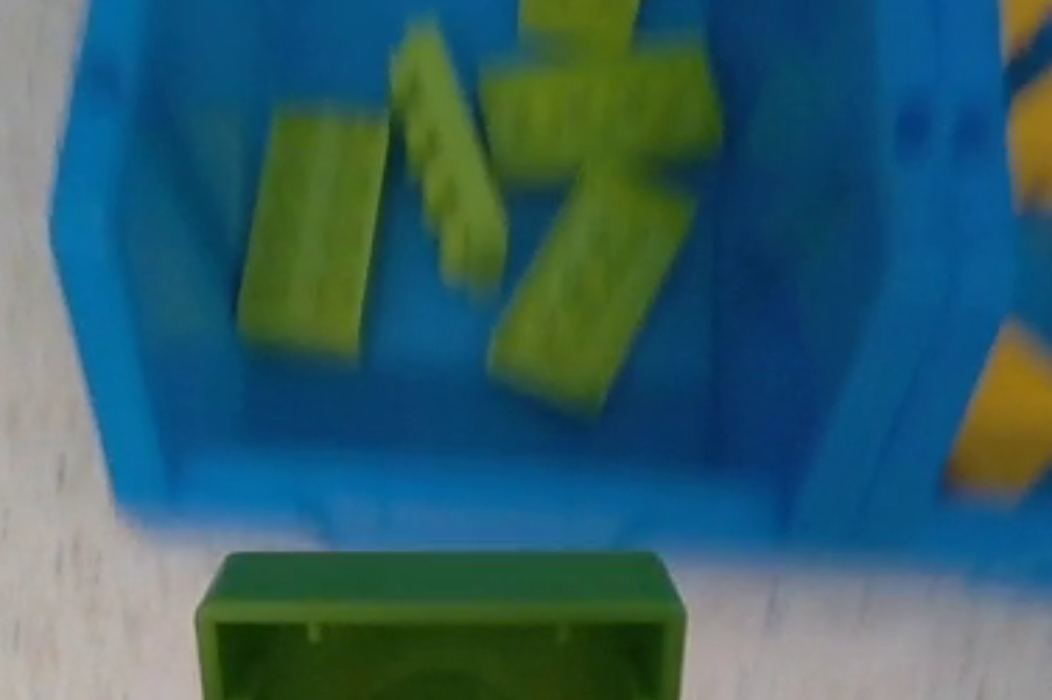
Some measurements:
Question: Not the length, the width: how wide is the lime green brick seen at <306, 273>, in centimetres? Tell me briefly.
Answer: Probably around 3.1 centimetres.

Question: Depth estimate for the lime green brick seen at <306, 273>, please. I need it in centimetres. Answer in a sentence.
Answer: It's about 27.9 centimetres away.

